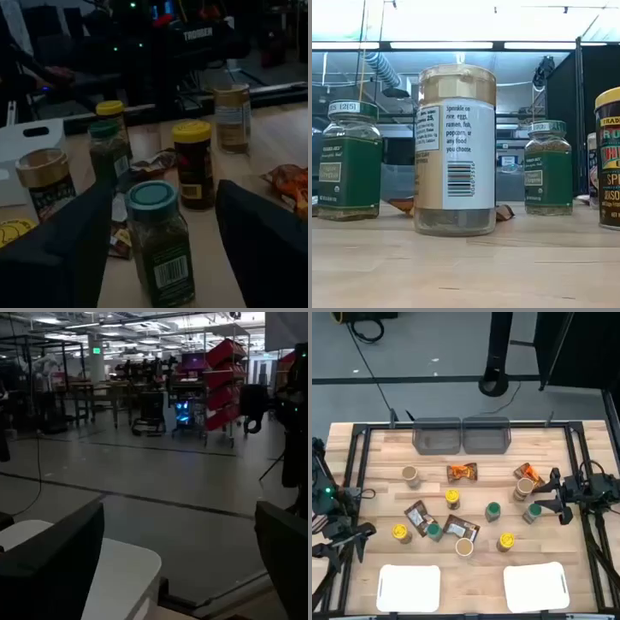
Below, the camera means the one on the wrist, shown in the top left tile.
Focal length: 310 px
- My hand camera: how far up or down to the upright green-lidded jar at pixel (157, 243) from my aim (m)?
= down by 0.100
- From the fingertips, how far forward (along the gripper axis) is the upright green-lidded jar at pixel (157, 243) (m)? Number only.
= 0.097
